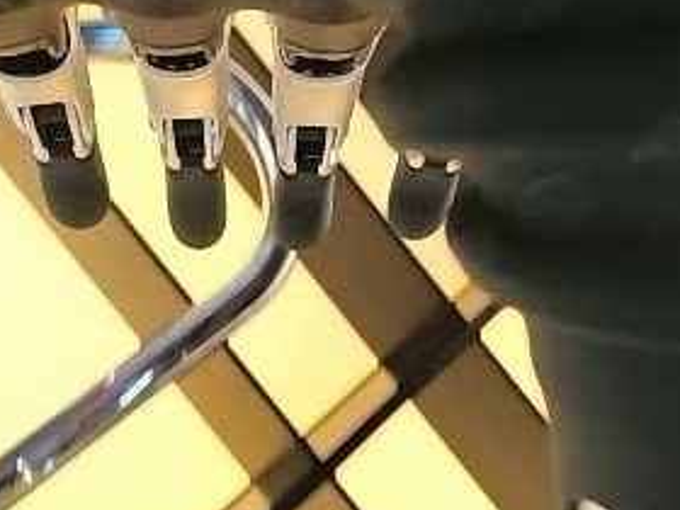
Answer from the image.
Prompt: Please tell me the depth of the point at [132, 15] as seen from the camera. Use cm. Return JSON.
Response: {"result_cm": 10.7}

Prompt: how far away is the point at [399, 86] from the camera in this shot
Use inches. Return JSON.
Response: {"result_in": 3.0}

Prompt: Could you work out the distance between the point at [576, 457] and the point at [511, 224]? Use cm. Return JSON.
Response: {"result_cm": 3.2}

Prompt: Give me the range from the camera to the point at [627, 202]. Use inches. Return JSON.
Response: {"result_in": 2.7}

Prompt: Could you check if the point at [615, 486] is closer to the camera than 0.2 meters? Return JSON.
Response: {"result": true}

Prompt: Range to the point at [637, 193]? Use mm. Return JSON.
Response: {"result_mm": 69}

